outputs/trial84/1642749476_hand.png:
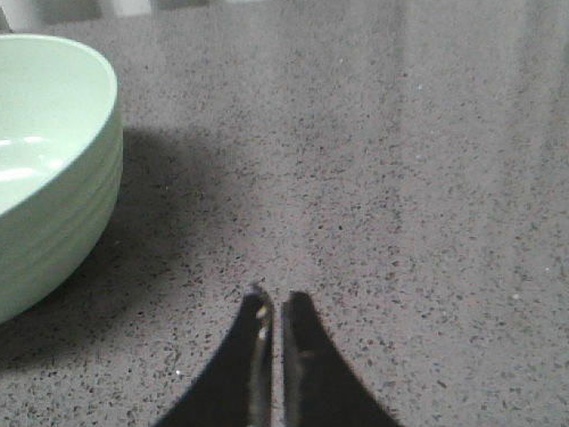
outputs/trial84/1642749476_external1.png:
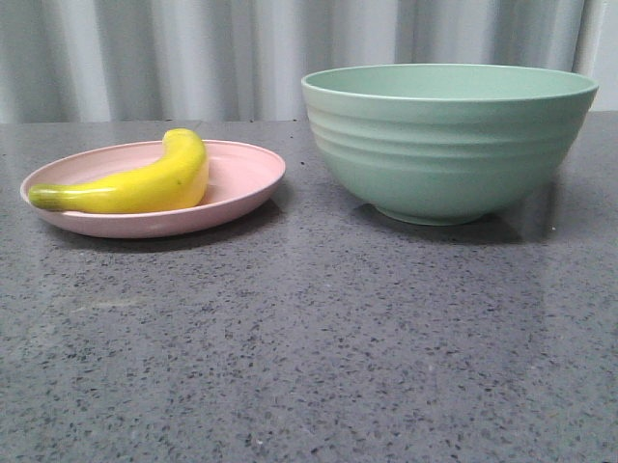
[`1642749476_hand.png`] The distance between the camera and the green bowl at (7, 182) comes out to 355 millimetres.
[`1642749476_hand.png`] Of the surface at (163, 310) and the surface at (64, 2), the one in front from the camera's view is the surface at (163, 310).
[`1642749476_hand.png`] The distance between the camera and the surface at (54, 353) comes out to 274 millimetres.
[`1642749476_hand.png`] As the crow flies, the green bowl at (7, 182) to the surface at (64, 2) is 313 millimetres.
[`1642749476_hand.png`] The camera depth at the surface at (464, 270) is 287 millimetres.
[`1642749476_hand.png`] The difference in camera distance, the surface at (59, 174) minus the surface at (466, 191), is -106 millimetres.
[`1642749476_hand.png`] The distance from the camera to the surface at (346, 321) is 271 millimetres.
